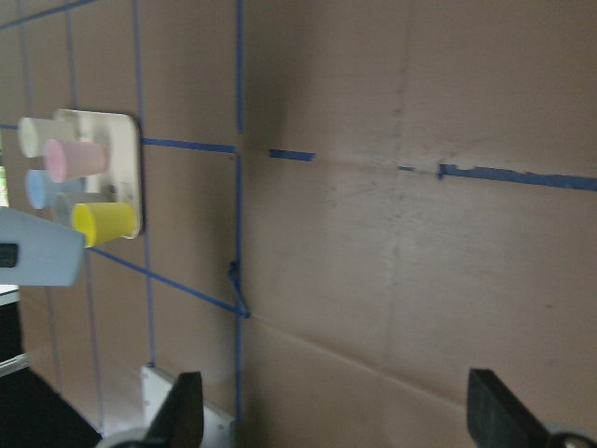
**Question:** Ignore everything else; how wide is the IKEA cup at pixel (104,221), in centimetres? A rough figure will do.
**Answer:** ~7 centimeters

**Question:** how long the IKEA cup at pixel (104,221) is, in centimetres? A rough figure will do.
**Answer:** ~10 centimeters

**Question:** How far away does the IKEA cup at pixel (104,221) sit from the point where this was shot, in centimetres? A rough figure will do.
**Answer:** ~72 centimeters

